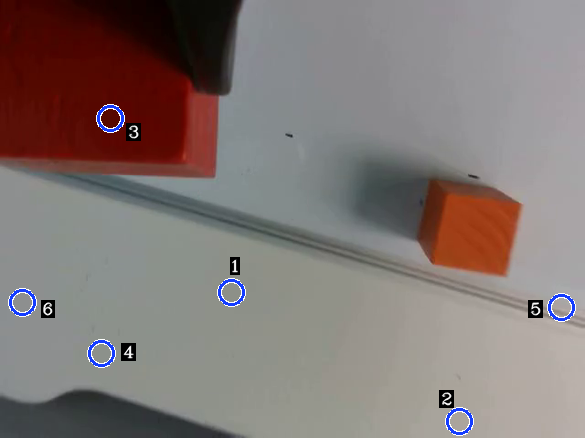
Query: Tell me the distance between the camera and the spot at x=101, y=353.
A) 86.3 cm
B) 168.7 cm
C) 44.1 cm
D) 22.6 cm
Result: C
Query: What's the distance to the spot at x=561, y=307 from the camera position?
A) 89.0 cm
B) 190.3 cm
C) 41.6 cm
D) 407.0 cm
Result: C
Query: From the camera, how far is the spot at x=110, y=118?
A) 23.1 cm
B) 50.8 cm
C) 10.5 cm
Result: C
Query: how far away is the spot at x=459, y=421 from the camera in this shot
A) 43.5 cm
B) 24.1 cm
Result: A
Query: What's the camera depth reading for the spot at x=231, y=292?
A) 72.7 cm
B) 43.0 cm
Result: B
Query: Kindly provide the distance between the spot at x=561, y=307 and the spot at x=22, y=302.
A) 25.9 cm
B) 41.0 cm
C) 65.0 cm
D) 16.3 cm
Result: B
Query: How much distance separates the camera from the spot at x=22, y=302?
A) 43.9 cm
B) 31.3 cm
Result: A
